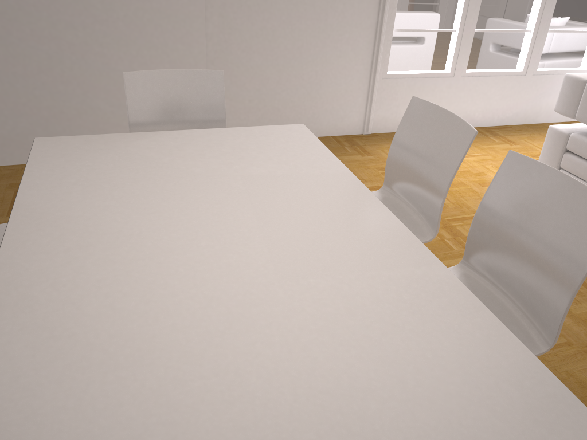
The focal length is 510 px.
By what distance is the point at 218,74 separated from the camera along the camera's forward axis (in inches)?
98.9

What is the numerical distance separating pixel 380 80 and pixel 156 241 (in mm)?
3323

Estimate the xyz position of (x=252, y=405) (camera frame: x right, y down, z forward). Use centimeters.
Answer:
(-8, 38, 99)

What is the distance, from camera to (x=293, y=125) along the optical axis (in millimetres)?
2470

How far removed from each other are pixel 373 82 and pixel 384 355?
3.53 m

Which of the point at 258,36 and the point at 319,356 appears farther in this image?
the point at 258,36

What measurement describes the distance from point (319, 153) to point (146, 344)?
1251 millimetres

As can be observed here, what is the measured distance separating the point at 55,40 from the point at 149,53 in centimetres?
59

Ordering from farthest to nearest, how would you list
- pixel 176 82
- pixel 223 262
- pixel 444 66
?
pixel 444 66 → pixel 176 82 → pixel 223 262

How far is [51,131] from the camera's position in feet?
11.6

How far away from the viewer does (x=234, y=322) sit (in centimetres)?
120

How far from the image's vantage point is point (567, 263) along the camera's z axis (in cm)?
150

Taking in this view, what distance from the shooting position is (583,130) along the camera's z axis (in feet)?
11.1

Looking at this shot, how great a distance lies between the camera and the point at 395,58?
437 cm

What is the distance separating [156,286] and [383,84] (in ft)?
11.6

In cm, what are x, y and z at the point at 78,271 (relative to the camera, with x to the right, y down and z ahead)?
(-57, 16, 134)

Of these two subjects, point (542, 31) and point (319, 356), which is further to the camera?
point (542, 31)

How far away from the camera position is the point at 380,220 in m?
1.68

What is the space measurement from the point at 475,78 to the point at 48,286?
4313mm

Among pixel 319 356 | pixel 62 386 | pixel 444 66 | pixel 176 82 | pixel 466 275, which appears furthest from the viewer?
pixel 444 66

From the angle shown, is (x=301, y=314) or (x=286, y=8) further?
(x=286, y=8)

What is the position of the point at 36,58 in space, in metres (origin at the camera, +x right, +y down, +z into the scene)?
(-1.67, -0.98, 3.31)

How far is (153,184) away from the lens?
1.82m
